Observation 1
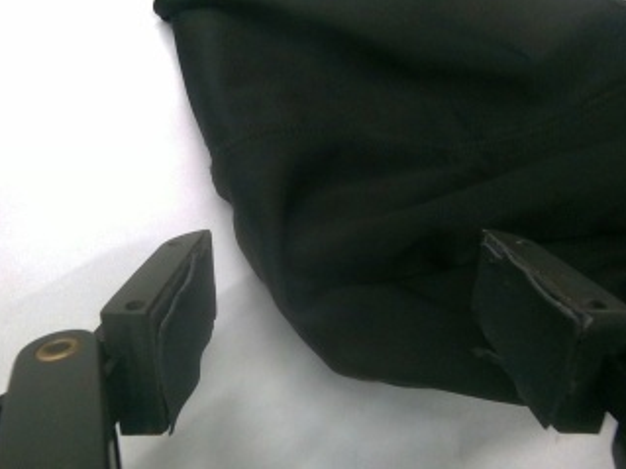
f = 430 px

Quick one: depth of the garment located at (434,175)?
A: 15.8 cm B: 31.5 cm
A: 15.8 cm
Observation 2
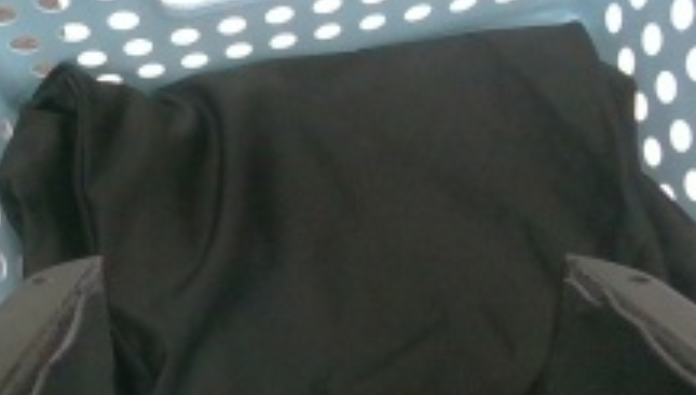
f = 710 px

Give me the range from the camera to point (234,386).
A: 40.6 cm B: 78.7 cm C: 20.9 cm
C: 20.9 cm
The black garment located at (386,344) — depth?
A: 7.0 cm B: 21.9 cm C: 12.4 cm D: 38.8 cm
B: 21.9 cm
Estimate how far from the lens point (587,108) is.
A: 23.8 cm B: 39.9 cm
A: 23.8 cm
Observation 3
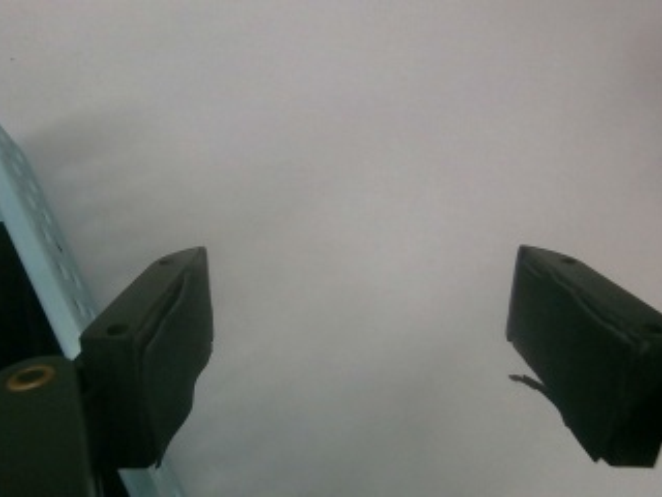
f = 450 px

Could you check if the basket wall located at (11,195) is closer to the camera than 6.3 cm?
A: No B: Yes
A: No
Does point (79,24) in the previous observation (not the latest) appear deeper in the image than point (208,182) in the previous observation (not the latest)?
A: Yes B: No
B: No
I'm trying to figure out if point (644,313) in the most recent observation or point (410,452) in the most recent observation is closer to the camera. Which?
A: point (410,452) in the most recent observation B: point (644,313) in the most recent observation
B: point (644,313) in the most recent observation
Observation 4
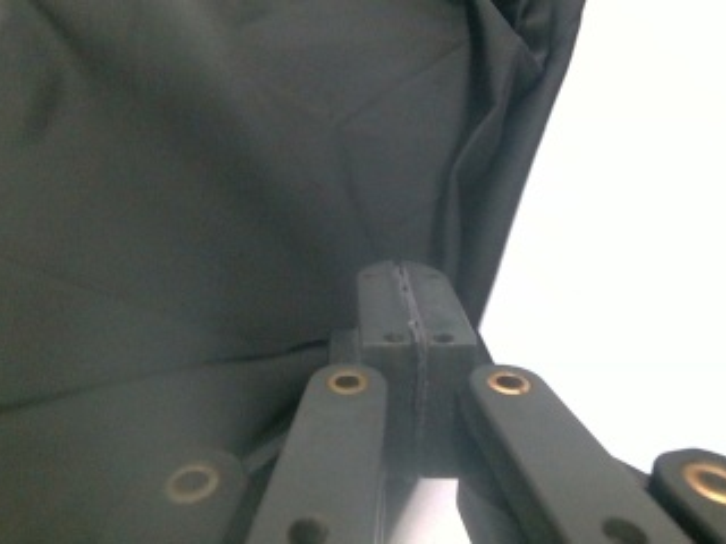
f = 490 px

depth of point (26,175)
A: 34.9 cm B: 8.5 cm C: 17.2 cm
C: 17.2 cm
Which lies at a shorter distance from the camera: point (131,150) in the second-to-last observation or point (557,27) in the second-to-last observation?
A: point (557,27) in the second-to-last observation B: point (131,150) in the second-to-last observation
B: point (131,150) in the second-to-last observation
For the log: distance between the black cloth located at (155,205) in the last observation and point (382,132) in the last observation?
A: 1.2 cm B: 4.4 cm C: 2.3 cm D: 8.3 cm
D: 8.3 cm
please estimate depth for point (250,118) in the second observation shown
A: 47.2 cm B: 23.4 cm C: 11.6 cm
B: 23.4 cm
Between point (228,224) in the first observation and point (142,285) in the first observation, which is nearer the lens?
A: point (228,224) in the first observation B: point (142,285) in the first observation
B: point (142,285) in the first observation
